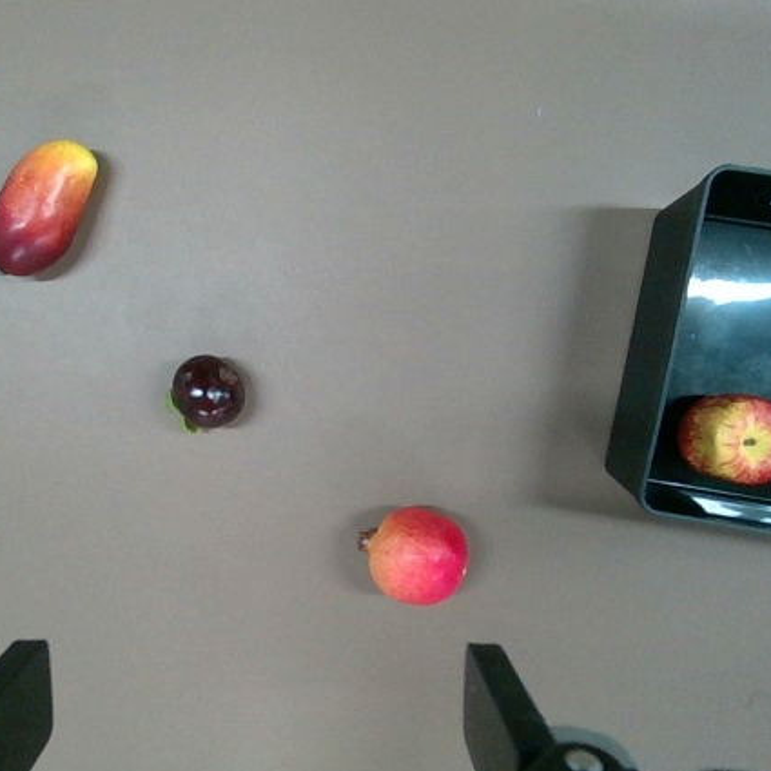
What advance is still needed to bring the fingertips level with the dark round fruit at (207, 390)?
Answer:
40.0 cm
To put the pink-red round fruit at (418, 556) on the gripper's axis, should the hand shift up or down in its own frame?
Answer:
Down
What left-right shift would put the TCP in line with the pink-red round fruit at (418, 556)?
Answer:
9.9 cm right
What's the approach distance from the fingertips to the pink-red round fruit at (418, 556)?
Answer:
37.3 cm
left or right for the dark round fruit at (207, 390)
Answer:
Left
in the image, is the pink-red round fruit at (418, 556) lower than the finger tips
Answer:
No
